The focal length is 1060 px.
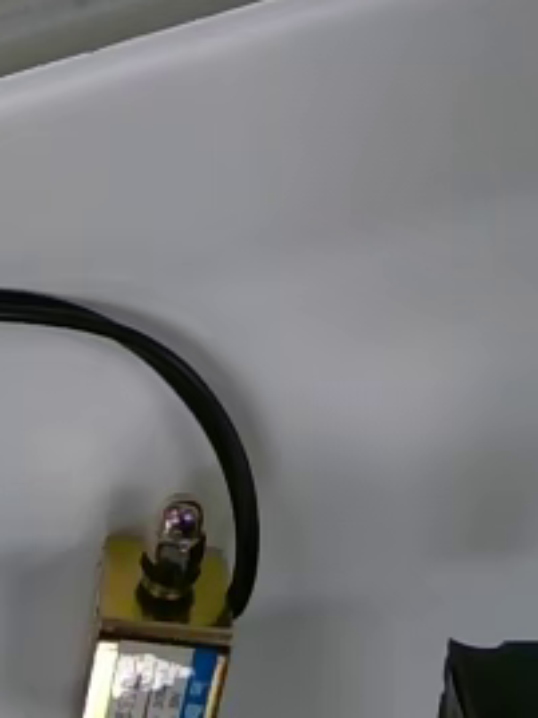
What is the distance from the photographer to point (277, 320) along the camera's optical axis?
11.0 cm

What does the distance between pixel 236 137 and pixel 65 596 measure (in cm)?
5.5

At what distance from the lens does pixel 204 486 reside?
11.7 centimetres

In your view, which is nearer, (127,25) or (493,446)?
(127,25)

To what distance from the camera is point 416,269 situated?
11.0 centimetres

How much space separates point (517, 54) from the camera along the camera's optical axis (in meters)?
0.102

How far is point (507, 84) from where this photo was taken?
103 mm

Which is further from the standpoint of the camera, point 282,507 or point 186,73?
point 282,507

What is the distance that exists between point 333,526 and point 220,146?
4.5 centimetres

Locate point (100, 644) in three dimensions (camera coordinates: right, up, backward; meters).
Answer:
(-0.017, -0.028, -0.109)

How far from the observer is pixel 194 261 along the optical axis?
10.7cm

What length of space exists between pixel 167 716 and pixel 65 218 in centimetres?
5.1

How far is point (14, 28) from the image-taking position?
94 mm

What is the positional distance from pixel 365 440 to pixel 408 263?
0.020 m

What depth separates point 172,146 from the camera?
0.102 metres

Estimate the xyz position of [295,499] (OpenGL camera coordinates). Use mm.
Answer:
(3, -15, -119)

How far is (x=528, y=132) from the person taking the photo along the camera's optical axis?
105mm

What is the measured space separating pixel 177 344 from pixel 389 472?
0.028 meters

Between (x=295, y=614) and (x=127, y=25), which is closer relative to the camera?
(x=127, y=25)

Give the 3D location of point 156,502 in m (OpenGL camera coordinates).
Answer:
(-0.012, -0.015, -0.117)

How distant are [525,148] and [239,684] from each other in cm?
6.9
